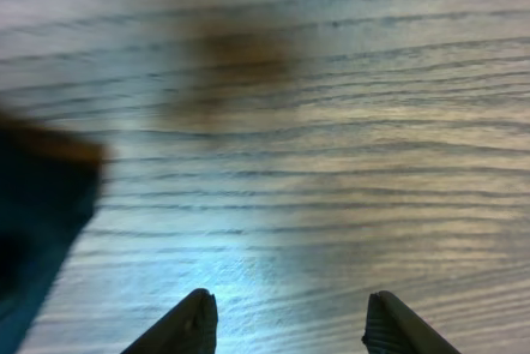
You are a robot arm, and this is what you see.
Query: Do you need to move left to be aligned with the dark cloth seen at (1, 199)? Reply YES or NO.
Result: YES
Query: Tell me the distance between the camera and the dark cloth. Round it. Answer in a sentence.
Result: The z-distance from the camera to the dark cloth is 12 centimetres.
